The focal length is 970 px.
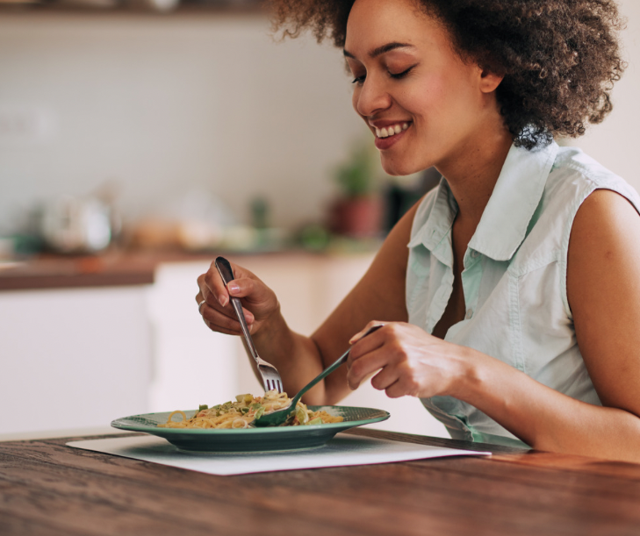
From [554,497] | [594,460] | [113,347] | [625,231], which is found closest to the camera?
[554,497]

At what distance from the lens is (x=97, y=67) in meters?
4.22

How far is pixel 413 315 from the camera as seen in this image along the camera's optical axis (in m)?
1.65

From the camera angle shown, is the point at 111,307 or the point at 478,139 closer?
the point at 478,139

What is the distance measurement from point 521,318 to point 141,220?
9.95ft

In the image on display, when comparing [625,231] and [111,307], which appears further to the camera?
[111,307]

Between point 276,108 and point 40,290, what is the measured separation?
184 centimetres

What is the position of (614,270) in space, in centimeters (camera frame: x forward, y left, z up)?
(123, -38, 0)

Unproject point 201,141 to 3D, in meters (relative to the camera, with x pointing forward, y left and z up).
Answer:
(4.35, 0.53, 0.57)

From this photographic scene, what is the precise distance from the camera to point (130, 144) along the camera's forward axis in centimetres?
425

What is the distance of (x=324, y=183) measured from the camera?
14.6ft

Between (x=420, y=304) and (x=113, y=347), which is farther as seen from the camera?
(x=113, y=347)

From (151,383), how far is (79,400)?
0.22m

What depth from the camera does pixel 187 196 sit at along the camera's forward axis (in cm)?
425

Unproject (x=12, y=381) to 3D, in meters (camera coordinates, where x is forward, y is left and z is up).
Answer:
(2.83, 0.89, -0.33)

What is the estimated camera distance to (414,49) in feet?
4.73

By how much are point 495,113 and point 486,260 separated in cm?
25

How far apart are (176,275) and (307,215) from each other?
1.08m

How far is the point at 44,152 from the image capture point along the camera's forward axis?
4.17 metres

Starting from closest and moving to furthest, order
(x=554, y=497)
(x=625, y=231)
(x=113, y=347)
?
(x=554, y=497)
(x=625, y=231)
(x=113, y=347)

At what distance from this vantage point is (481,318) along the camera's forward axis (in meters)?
1.37

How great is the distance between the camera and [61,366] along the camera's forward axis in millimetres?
2864

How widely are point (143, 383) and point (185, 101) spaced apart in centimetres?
177
